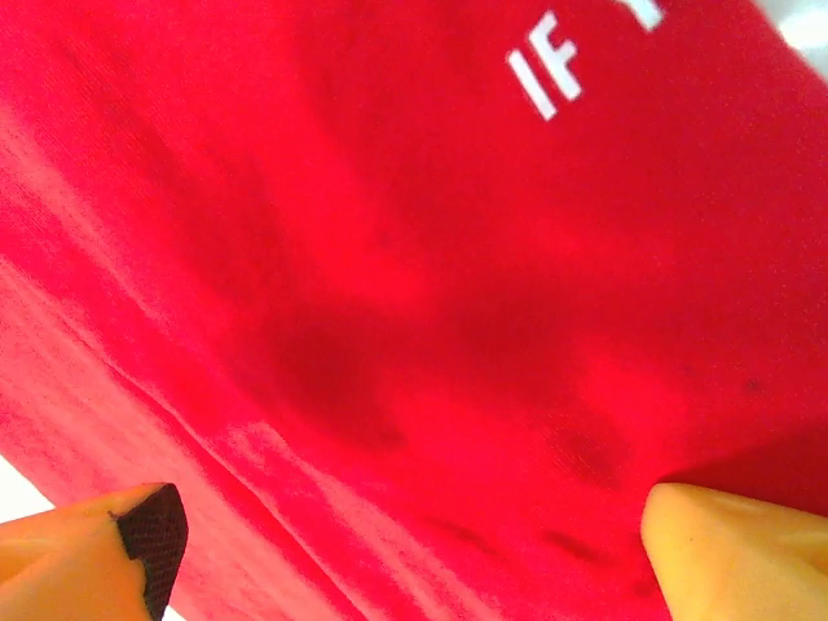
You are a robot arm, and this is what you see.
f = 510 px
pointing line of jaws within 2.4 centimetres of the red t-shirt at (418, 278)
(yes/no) No
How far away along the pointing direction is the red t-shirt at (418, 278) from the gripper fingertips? Approx. 0.8 centimetres
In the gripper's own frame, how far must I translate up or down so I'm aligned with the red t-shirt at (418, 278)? Up by 4.2 centimetres
